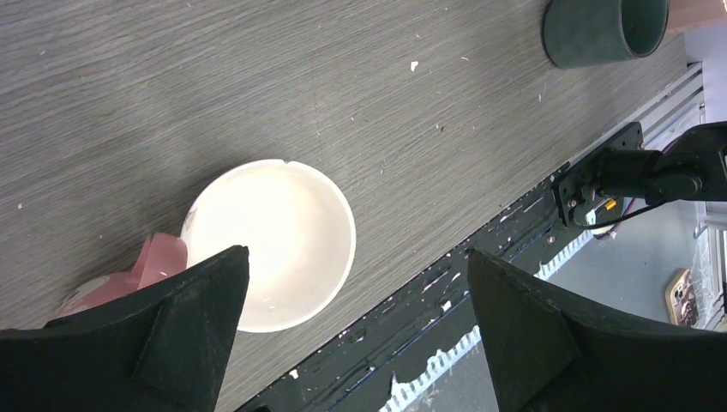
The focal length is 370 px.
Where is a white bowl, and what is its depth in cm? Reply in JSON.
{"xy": [273, 208], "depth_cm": 28.7}
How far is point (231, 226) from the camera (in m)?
0.275
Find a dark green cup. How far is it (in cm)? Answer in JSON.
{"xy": [599, 32], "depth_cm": 36.6}
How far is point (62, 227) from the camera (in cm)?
23.6
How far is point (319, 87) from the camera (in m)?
0.305
